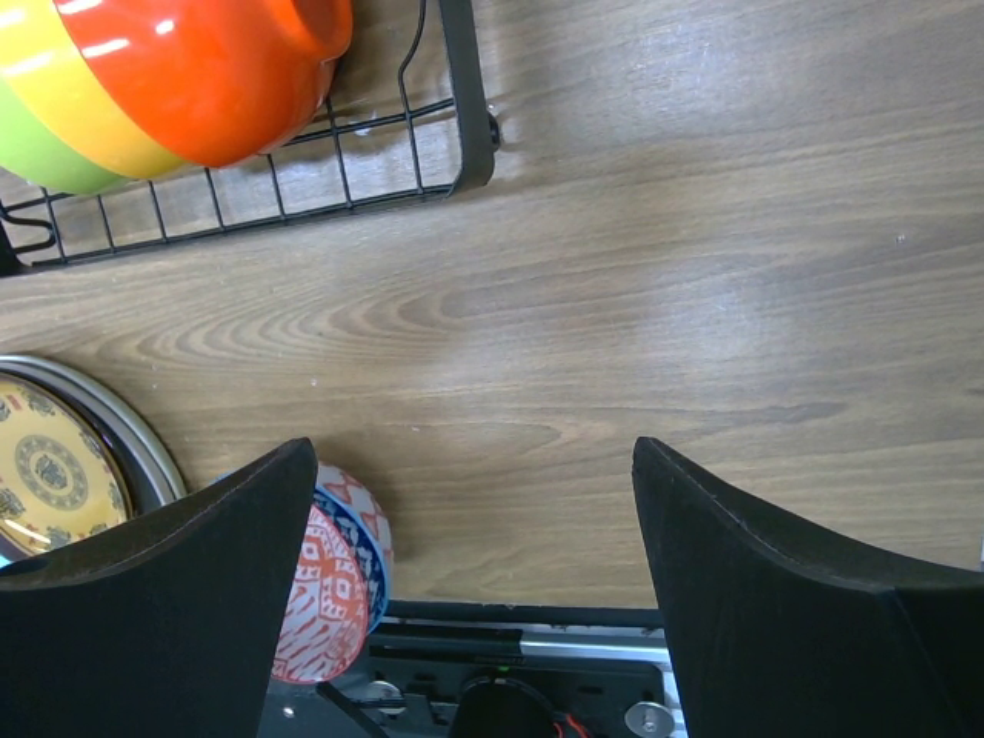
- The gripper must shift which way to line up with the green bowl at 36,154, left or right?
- Left, as far as I can tell.
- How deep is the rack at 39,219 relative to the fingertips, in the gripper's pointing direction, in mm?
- The rack at 39,219 is 218 mm ahead.
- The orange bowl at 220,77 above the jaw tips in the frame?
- Yes.
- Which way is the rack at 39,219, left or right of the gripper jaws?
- From what I can see, left.
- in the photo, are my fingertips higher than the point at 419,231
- No.
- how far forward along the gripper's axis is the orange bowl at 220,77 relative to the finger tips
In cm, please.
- 11.9 cm along the approach axis.
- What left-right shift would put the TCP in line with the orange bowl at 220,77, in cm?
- 8.3 cm left to line up with the orange bowl at 220,77.
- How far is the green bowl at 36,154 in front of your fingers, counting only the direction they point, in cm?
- That'd be 11.9 cm.
